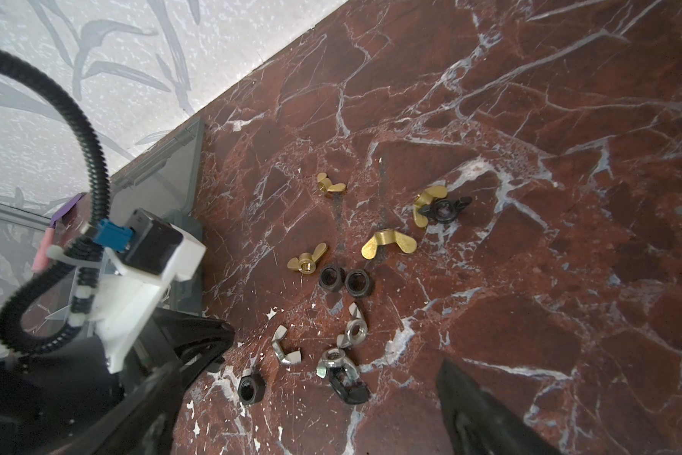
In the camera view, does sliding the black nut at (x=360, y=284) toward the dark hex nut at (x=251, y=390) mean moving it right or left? left
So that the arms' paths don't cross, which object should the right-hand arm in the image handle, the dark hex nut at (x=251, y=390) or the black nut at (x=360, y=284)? the black nut
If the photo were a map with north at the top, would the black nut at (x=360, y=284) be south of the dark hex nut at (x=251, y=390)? no
